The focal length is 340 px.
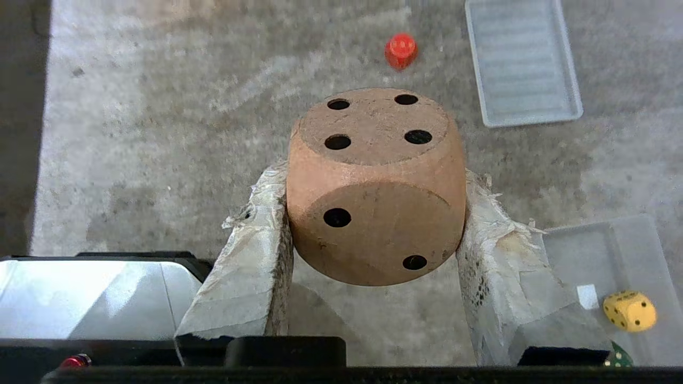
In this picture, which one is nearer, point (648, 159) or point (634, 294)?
point (634, 294)

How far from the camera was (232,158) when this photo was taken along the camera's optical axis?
27.03 inches

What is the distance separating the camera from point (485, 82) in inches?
26.45

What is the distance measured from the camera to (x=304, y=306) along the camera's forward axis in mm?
638

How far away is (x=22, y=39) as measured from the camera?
2.499ft

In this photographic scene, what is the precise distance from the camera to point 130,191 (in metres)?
0.69

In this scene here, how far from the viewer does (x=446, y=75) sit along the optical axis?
68.1cm

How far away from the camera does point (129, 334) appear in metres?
0.40

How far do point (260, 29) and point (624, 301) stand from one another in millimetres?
839

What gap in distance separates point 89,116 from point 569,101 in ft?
3.18

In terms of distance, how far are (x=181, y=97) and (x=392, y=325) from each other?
0.62m

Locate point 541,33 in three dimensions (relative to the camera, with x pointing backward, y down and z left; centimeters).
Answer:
(-67.9, -32.4, -39.8)

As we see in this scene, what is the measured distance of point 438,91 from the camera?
67.8 cm

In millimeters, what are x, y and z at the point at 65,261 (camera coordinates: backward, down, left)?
(-417, 78, 335)

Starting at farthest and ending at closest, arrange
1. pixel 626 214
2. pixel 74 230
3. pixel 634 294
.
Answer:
pixel 74 230, pixel 626 214, pixel 634 294

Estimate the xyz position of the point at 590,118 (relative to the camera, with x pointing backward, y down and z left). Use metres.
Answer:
(-0.654, -0.150, -0.476)

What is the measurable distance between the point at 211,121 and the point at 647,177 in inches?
33.21

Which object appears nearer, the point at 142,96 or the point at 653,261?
the point at 653,261

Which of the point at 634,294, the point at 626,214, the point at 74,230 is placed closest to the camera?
the point at 634,294

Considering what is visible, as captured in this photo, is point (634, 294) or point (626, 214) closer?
point (634, 294)

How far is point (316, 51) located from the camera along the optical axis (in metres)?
0.71

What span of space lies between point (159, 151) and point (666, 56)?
101.8 cm
